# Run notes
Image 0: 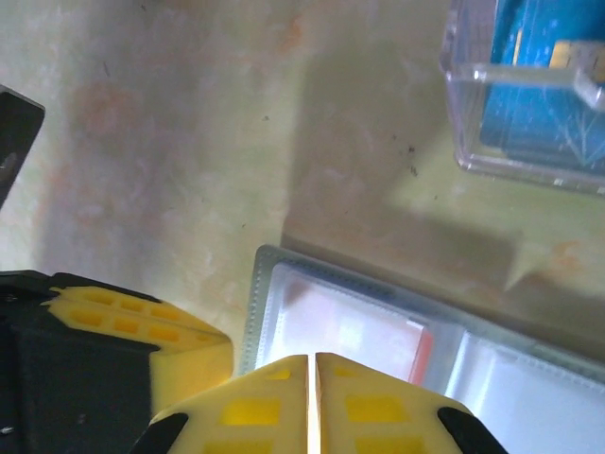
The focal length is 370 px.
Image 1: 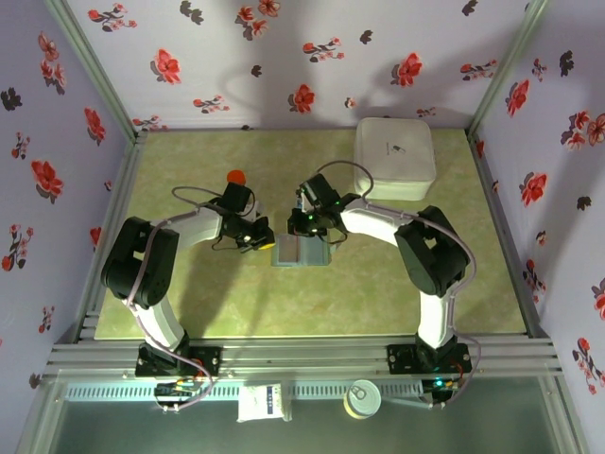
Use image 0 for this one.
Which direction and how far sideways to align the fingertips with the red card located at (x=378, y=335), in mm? The lateral shift required before the jaws line up with the red card located at (x=378, y=335) is 23mm right.
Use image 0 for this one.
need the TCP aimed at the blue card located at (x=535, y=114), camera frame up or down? To aim directly at the blue card located at (x=535, y=114), the end effector must shift, in its own camera frame, up.
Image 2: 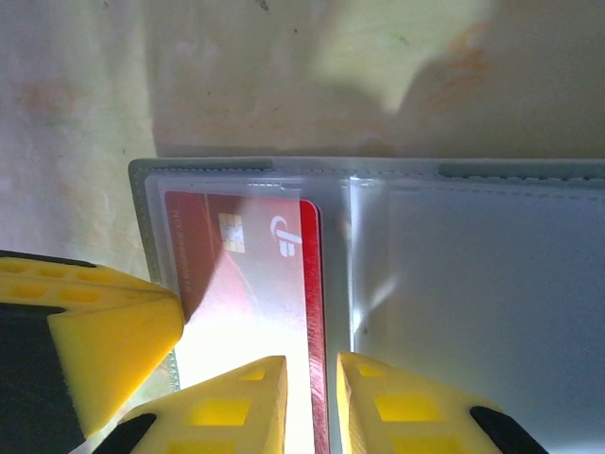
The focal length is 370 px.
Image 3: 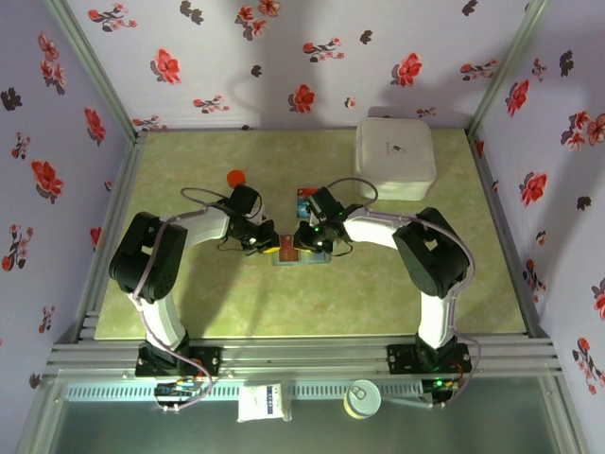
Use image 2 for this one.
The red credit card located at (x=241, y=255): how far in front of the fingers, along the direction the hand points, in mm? Projected onto the approach axis, the distance from the fingertips to the red credit card located at (x=241, y=255) comes to 20mm.
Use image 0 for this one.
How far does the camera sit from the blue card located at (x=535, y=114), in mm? The scene depth at the blue card located at (x=535, y=114) is 86mm.
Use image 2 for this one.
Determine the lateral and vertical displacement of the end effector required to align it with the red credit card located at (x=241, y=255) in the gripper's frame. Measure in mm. The alignment correction needed for the red credit card located at (x=241, y=255) in the gripper frame is 19mm left and 22mm up.
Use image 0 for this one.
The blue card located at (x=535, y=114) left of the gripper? no
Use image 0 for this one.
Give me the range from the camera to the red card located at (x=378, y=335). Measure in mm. Judging by eye, the red card located at (x=378, y=335) is 124mm from the camera.
